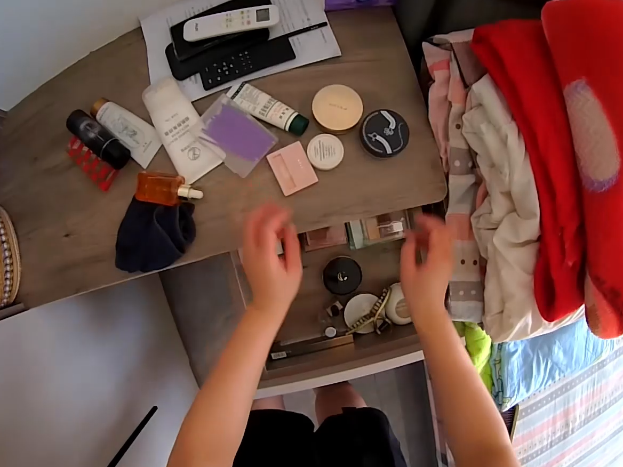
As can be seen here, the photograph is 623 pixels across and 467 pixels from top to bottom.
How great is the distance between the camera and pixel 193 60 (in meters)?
0.443

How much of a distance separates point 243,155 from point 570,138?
1.418ft

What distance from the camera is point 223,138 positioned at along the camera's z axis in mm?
450

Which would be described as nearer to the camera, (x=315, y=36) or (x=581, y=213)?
(x=581, y=213)

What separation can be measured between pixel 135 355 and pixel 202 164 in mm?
661

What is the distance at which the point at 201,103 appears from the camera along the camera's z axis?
17.91 inches

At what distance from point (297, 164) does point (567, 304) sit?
1.395 feet

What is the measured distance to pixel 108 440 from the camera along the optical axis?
558 millimetres

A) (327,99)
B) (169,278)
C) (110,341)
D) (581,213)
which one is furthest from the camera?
(169,278)

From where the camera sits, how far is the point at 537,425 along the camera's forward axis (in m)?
0.748

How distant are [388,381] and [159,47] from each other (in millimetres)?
1384

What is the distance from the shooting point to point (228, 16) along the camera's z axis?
1.349 ft

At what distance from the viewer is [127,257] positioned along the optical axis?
1.462 feet

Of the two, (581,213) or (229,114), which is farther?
(229,114)

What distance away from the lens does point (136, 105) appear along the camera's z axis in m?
0.453

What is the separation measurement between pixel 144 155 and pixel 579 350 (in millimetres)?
1073

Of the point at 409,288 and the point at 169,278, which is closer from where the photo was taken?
the point at 409,288

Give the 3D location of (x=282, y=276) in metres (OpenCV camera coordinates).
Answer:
(-0.034, 0.051, 0.385)

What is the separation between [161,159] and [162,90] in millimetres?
108

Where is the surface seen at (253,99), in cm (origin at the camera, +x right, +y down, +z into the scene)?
(-8.5, -19.5, 44.4)

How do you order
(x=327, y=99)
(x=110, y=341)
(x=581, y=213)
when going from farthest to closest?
(x=110, y=341) > (x=327, y=99) > (x=581, y=213)

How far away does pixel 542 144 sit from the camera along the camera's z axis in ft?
0.934

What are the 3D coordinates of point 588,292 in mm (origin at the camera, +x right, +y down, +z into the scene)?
(369, 70, 316)
